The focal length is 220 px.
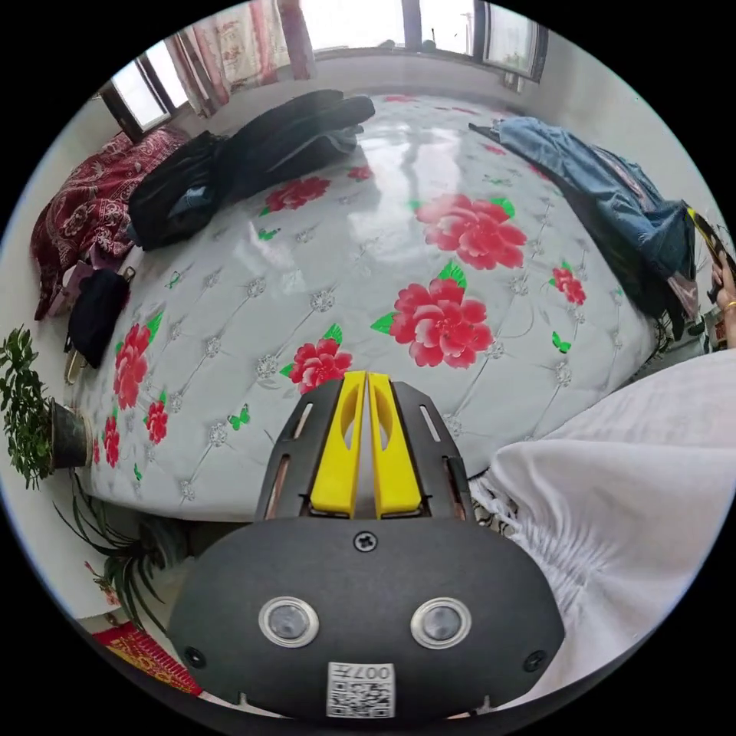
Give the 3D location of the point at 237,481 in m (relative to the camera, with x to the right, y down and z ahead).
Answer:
(-0.170, 0.137, 0.223)

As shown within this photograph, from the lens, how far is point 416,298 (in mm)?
264

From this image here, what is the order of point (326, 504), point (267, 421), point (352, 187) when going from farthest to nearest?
point (352, 187) → point (267, 421) → point (326, 504)

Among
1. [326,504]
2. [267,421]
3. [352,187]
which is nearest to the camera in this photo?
[326,504]

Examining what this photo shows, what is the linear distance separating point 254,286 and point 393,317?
8.69 inches

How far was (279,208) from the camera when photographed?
0.337 meters

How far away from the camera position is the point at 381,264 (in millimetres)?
279

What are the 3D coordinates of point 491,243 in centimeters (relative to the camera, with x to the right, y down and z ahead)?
(19.5, -21.0, 27.8)

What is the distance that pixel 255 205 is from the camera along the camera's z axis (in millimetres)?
354

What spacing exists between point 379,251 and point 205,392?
1.068 ft

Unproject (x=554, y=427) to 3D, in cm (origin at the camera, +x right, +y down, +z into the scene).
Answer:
(23.3, 6.8, 20.9)

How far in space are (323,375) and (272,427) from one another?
3.51 inches

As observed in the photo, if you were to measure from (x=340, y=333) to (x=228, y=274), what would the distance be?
247 millimetres

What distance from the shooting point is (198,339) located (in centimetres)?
28.0

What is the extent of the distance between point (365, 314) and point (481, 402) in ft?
0.570

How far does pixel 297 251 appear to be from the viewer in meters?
0.299

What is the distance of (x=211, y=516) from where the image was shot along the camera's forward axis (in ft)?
0.699

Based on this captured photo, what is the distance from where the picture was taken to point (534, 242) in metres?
0.277

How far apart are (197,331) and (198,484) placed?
0.239m

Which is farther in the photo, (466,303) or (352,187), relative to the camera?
(352,187)

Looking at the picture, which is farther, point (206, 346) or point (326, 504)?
point (206, 346)

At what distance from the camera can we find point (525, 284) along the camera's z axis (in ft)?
0.850
